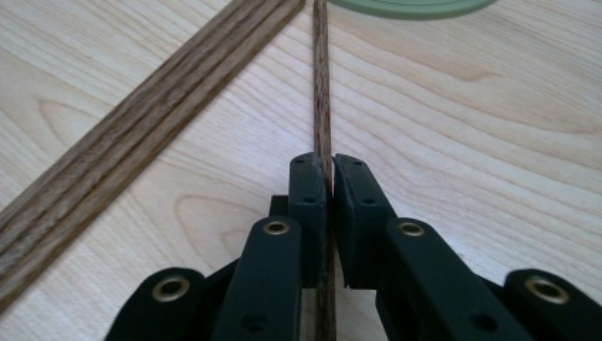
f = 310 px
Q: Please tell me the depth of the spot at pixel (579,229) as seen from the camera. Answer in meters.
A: 0.113 meters
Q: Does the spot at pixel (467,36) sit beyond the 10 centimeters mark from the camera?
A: yes
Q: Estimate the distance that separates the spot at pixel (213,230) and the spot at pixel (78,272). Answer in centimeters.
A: 4.4 centimeters
